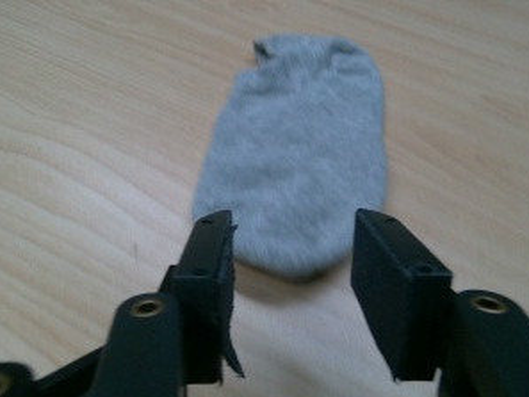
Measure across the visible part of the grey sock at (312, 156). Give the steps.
Physical size ≈ 8.5 cm
Endpoints: (214, 127), (384, 178)
Apparent size = sqrt((384 - 214)^2 + (178 - 127)^2) = 177 px
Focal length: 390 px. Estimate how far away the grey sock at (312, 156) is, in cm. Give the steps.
Distance from the camera = focal length * physical size / apparent size = 390 * 8.5 / 177 = 18.7 cm
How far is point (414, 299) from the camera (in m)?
0.069
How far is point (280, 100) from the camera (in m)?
0.203
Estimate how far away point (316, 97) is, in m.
0.205
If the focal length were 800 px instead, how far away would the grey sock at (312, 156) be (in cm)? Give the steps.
Distance from the camera = focal length * physical size / apparent size = 800 * 8.5 / 177 = 38.4 cm
